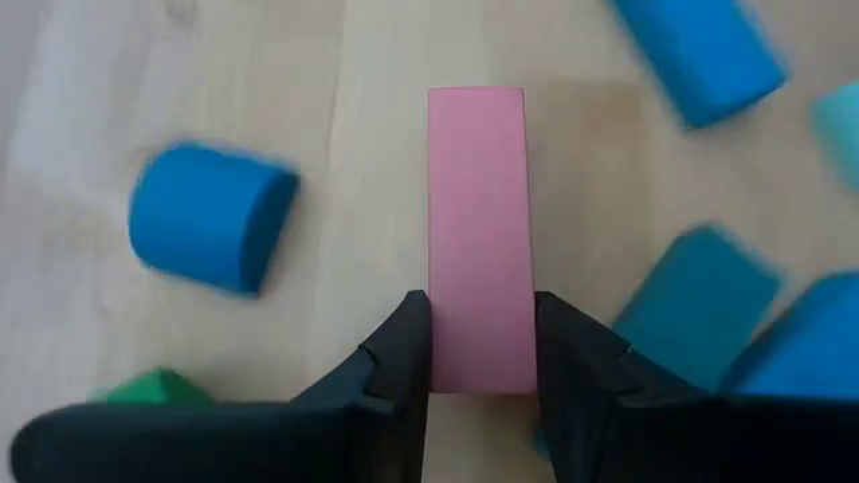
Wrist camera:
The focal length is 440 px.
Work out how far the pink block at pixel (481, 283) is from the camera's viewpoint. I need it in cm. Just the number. 9.9
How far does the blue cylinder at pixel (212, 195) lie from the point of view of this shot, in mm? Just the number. 104
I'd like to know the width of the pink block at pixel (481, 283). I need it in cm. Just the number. 2.3
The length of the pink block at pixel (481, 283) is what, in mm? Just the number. 72
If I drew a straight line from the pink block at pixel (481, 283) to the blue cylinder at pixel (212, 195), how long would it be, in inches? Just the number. 2.6
